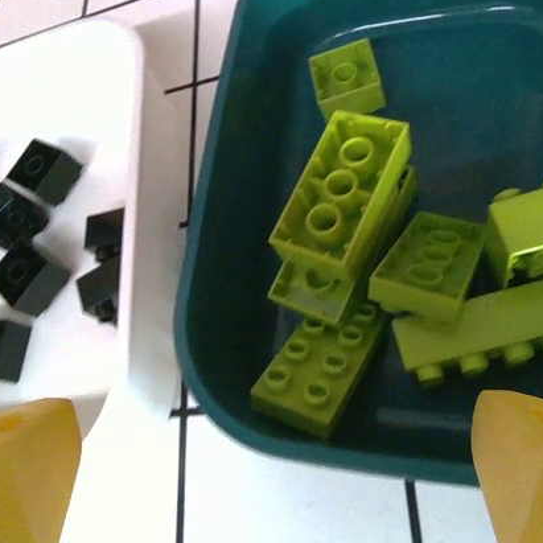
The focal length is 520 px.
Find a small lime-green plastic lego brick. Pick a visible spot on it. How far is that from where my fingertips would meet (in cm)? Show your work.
Where the fingertips would meet: pixel (272, 424), depth: about 9.3 cm
Small lime-green plastic lego brick: pixel (504, 324), depth: about 18.3 cm
Forward = object depth - fingertip depth = 18.3 - 9.3 = 9.0 cm
Right of the fingertips: about 8.4 cm
Down from the fingertips: about -0.2 cm
Distance = sqrt(forward^2 + right^2 + down^2) = sqrt(9.0^2 + 8.4^2 + (-0.2)^2) = 12.3 cm
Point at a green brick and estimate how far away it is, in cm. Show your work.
Pixel: (330, 219)
Edges: (310, 267), (379, 118)
Size in the image = sqrt((379 - 310)^2 + (267 - 118)^2) = 164 px
True size: about 6.5 cm
Distance = focal length * true size / size in the image = 520 * 6.5 / 164 = 20.6 cm
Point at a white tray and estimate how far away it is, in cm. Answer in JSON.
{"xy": [74, 87], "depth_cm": 32.9}
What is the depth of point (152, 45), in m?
0.364
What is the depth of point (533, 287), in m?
0.185
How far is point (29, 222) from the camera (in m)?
0.312
